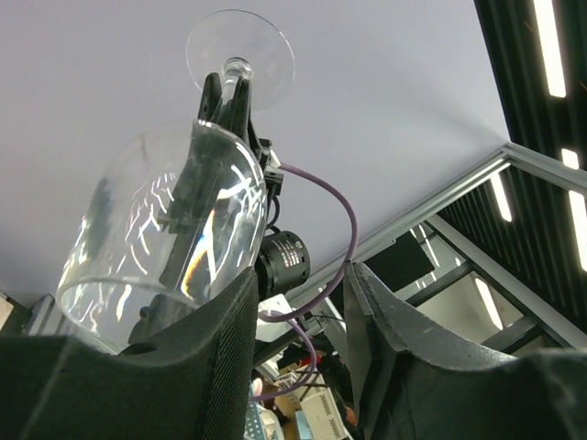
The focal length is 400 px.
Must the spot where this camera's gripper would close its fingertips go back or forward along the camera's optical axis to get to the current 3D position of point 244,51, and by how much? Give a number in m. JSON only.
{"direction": "forward", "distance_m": 0.099}

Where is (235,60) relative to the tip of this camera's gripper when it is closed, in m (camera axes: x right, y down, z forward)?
(-0.041, -0.120, 0.100)

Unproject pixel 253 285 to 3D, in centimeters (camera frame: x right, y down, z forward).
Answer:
(-1.2, 2.0, 12.2)

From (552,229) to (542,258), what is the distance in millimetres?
513

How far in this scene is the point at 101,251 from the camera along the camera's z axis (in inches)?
4.88

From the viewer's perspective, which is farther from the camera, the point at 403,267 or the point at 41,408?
the point at 403,267

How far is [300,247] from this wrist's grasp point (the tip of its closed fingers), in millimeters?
226

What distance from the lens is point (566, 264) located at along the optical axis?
3.208 metres

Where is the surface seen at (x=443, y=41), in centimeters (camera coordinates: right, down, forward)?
(26.4, -31.4, 68.6)

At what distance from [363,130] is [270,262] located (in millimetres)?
459

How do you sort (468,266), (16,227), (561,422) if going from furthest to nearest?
(468,266) > (16,227) > (561,422)

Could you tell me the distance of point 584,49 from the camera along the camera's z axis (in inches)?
72.68

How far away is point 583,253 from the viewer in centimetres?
281.7

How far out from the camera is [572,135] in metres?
2.231

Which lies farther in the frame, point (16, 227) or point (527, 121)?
point (527, 121)

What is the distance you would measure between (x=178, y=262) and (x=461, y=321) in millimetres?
4897

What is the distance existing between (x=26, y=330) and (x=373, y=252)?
2.160 feet

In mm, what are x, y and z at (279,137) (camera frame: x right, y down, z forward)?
(-25, -146, 701)

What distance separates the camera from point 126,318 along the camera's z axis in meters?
0.126

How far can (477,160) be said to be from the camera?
2.718 feet

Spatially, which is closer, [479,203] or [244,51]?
[244,51]

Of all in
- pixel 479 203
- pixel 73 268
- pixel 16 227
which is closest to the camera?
pixel 73 268

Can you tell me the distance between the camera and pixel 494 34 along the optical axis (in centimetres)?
234.4

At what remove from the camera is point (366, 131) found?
0.733 m

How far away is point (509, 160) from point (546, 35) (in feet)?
5.392

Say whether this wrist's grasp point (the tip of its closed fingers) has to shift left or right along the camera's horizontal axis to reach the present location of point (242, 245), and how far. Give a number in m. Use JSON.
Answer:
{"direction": "left", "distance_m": 0.024}

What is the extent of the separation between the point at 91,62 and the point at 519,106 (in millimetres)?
2669
